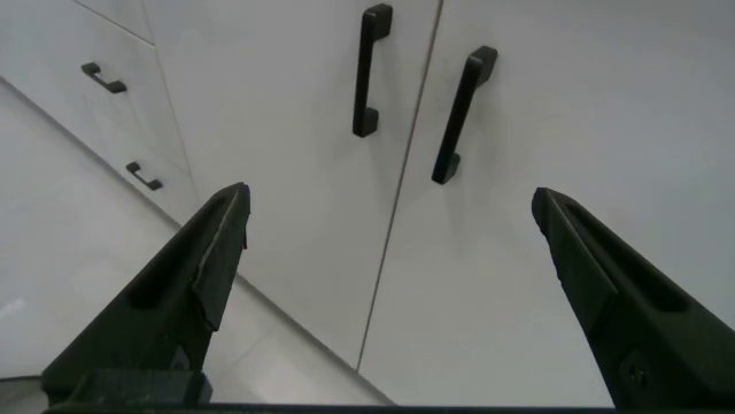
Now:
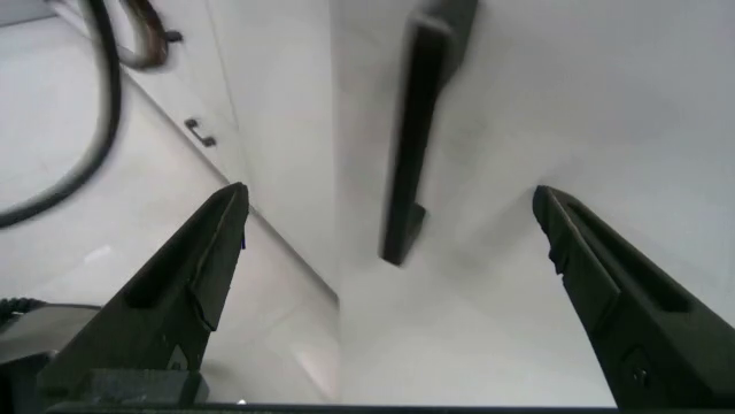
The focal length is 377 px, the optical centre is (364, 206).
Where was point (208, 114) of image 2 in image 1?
[153, 158]
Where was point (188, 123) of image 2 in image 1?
[131, 168]
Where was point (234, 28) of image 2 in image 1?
[188, 86]
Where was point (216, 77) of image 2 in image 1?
[165, 126]
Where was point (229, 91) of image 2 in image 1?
[180, 139]
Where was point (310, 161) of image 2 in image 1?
[271, 203]
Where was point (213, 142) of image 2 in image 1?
[159, 184]
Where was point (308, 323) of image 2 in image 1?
[272, 353]
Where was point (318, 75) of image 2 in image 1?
[278, 132]
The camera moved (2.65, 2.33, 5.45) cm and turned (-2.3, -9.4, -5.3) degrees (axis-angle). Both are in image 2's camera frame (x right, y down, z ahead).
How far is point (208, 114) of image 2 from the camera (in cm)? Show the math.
Match in image 1: (153, 158)
Lens distortion: small
With the camera's turn undone = (153, 158) rotated by (2.3, 9.4, 5.3) degrees = (232, 131)
Shift in x = 232 - 208 = 24 px
Pixels from centre = 232 - 364 = -132 px
Depth = (focal length · move right - pixels from centre · move ahead) / shift = (377 · 2.65 - (-132) · 5.45) / 24 = (999.05 - (-719.4)) / 24 = 1718.45 / 24 = 71.6 cm
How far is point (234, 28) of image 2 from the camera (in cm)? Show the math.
Match in image 1: (188, 86)
Lens distortion: small
With the camera's turn undone = (188, 86) rotated by (2.3, 9.4, 5.3) degrees = (268, 64)
Shift in y = 64 - 28 = 36 px
Pixels from centre = 64 - 206 = -142 px
Depth = (focal length · move down - pixels from centre · move ahead) / shift = (377 · 2.33 - (-142) · 5.45) / 36 = (878.41 - (-773.9)) / 36 = 1652.31 / 36 = 45.9 cm
